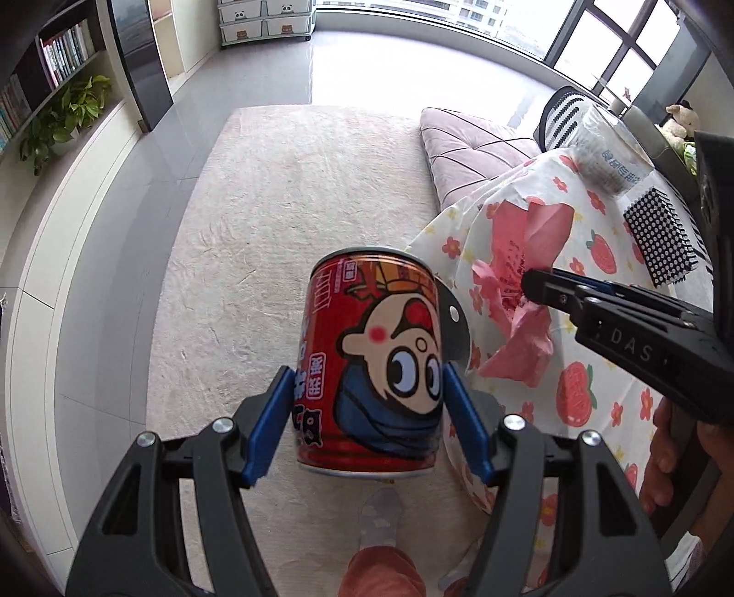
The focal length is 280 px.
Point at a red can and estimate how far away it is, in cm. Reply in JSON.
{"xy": [368, 376], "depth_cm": 9.1}
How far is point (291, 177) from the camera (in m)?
0.791
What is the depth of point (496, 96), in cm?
132.0
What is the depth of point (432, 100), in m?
1.123
